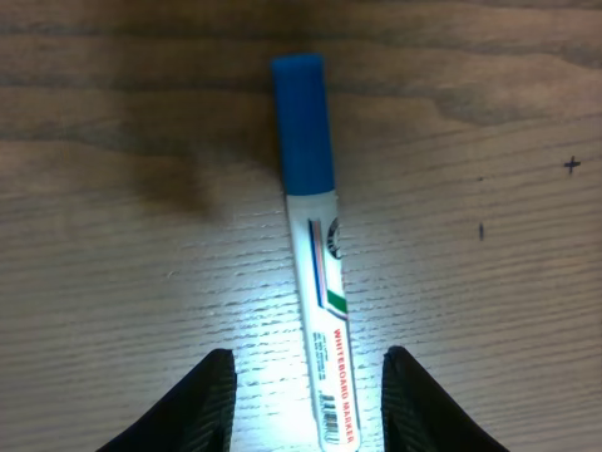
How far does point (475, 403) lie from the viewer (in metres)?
0.160

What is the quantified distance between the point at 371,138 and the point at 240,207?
1.87 inches

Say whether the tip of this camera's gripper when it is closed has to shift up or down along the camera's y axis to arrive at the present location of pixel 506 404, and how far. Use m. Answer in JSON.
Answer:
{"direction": "down", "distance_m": 0.038}

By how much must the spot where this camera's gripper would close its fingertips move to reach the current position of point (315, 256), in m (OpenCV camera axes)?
(0.005, -0.025, 0.027)

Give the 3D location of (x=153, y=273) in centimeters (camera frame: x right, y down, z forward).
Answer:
(-4.8, 1.5, 13.3)

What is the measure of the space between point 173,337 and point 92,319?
2.7cm

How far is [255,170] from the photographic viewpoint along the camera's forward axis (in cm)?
12.8

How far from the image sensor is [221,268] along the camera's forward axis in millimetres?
135

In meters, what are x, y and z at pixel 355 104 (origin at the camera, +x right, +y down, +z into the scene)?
(0.017, -0.038, 0.127)

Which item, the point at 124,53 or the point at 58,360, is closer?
the point at 124,53

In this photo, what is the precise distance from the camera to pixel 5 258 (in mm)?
127

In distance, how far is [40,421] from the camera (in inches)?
5.60

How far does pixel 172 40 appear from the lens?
11.7cm

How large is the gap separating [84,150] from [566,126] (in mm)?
155

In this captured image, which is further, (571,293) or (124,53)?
(571,293)

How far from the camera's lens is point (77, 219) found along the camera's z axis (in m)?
0.127

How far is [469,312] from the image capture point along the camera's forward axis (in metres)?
0.149

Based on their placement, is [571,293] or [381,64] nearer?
[381,64]

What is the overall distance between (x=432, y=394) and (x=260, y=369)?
3.40 inches

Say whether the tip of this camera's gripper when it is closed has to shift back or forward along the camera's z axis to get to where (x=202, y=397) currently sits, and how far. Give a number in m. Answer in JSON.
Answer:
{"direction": "back", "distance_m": 0.025}

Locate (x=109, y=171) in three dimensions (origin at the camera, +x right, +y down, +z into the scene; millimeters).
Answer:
(-58, -17, 124)

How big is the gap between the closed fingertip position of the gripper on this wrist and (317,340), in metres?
0.036

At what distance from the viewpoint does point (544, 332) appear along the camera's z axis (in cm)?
15.5

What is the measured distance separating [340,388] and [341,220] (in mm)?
56

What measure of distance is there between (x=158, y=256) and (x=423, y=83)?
0.331 feet
